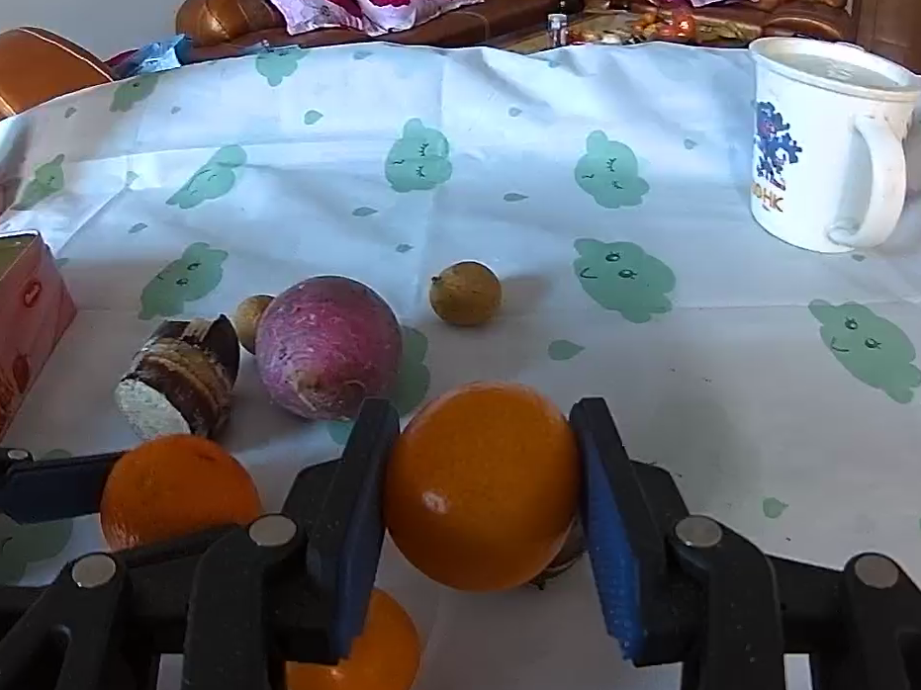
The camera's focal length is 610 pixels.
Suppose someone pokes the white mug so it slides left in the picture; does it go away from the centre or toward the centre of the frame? Toward the centre
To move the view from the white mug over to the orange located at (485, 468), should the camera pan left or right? Left
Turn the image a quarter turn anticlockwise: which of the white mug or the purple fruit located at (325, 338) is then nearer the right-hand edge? The purple fruit
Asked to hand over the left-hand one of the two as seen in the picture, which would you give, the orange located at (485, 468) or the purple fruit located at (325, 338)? The purple fruit
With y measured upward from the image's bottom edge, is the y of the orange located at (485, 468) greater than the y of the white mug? No
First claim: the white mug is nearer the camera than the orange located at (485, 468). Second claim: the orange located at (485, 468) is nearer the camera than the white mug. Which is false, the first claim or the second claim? The first claim
